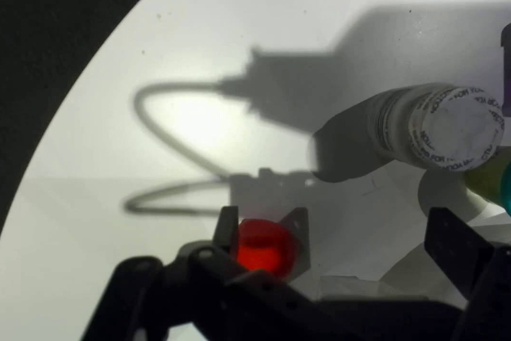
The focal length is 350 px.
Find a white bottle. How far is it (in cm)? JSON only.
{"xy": [435, 121], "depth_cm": 15.7}
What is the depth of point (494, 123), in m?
0.158
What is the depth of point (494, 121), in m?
0.158
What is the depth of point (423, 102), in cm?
16.7
